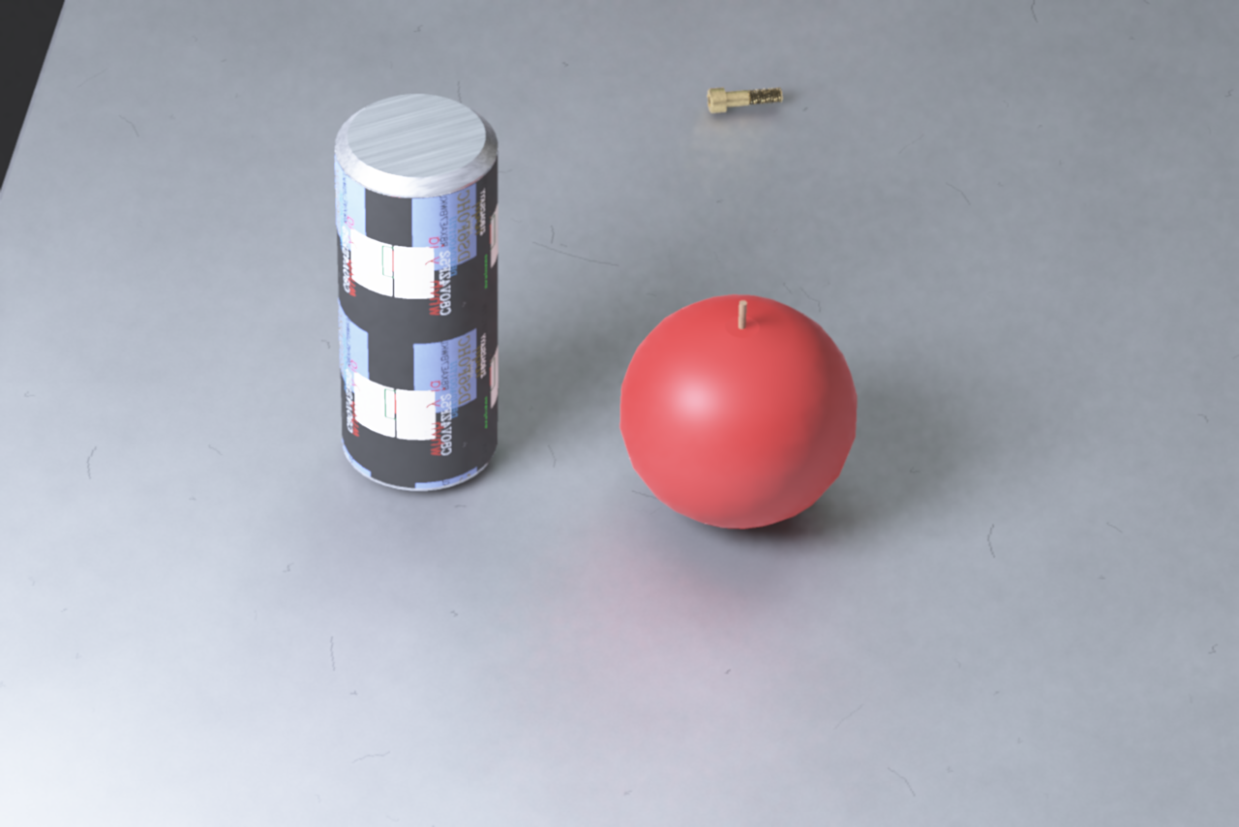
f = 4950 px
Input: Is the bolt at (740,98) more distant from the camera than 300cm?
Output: No
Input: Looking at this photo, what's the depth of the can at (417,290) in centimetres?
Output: 161
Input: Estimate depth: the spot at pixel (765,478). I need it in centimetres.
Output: 162
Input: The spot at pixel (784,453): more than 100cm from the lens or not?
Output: Yes
